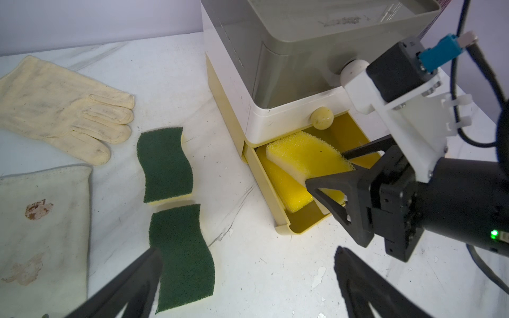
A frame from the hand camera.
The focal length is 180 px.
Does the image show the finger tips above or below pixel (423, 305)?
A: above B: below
A
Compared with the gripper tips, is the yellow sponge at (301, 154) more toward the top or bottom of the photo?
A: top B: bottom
A
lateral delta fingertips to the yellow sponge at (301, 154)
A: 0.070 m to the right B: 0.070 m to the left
A
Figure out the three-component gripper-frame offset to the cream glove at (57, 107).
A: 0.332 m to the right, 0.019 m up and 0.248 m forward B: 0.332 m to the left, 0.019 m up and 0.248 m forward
B
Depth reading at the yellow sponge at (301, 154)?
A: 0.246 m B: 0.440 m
A
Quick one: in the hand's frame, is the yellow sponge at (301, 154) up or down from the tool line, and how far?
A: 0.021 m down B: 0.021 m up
A
